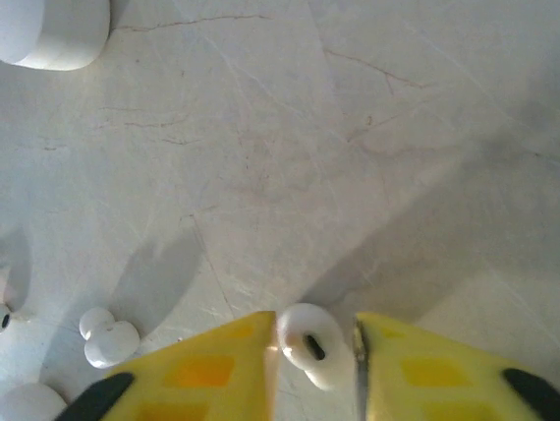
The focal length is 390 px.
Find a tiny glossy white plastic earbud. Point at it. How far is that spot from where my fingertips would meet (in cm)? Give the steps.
Where the fingertips would meet: pixel (315, 332), depth ≈ 9.3 cm
Tiny glossy white plastic earbud: pixel (321, 354), depth ≈ 10.2 cm
Forward = object depth - fingertip depth = 10.2 - 9.3 = 0.9 cm
Right of the fingertips ≈ 0.2 cm
Down from the fingertips ≈ 1.0 cm
Distance = √(forward² + right² + down²) = √(0.9² + 0.2² + 1.0²) = 1.4 cm
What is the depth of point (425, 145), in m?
0.089
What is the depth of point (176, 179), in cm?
12.7
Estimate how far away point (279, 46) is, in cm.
10.3
